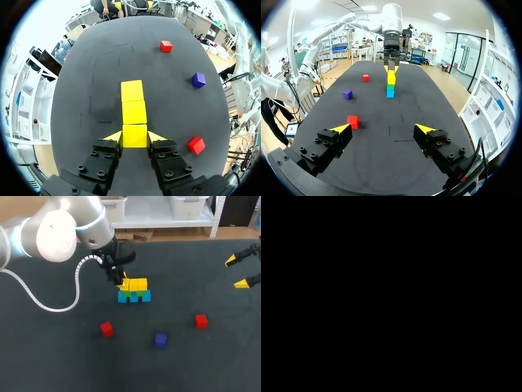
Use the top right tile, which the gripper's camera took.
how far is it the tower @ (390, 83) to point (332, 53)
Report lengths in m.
Straight line: 4.360 m.
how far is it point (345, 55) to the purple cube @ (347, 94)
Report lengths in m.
Straight line: 4.550 m.
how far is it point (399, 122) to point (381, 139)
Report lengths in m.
Straight line: 0.086 m.
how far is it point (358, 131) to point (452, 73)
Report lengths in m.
Straight line: 4.939 m.
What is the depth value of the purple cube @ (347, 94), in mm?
Around 332 mm.
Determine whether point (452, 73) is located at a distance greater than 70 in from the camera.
yes
